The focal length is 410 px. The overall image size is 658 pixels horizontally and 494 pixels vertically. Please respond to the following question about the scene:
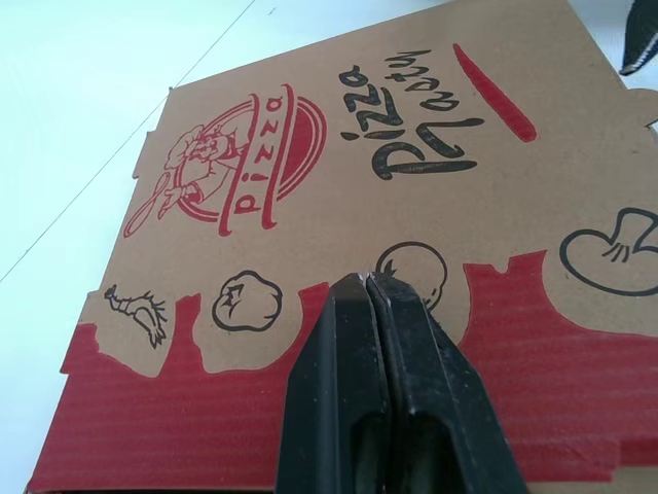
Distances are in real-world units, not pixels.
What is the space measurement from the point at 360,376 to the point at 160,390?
7.8 centimetres

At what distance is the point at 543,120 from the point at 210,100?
5.78 inches

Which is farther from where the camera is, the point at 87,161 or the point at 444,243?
the point at 87,161

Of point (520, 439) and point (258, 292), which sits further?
point (258, 292)

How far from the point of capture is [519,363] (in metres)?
0.086

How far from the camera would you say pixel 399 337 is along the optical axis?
0.226ft

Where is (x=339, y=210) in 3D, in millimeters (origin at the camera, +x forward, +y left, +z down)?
(127, -2, -11)

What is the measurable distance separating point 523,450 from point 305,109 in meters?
0.136

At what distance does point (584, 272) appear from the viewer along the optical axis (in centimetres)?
9.2

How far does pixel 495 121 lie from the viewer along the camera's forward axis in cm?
12.6

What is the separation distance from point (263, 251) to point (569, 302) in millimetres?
86

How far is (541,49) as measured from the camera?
0.448ft

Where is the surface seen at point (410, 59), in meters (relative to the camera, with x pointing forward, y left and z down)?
(0.157, -0.030, -0.072)

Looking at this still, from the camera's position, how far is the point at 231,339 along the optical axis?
0.377ft

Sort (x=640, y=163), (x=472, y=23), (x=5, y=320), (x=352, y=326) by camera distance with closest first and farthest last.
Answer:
(x=352, y=326) → (x=640, y=163) → (x=472, y=23) → (x=5, y=320)

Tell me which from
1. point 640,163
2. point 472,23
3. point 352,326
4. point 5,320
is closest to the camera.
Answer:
point 352,326

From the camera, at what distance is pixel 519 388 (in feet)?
0.274

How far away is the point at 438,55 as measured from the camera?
0.152m

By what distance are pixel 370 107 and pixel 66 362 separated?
140mm

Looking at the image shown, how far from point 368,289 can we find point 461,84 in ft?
0.293

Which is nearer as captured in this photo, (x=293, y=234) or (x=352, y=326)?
(x=352, y=326)

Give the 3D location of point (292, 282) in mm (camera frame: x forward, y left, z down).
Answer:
(119, 12, 11)

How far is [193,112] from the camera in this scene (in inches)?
7.65
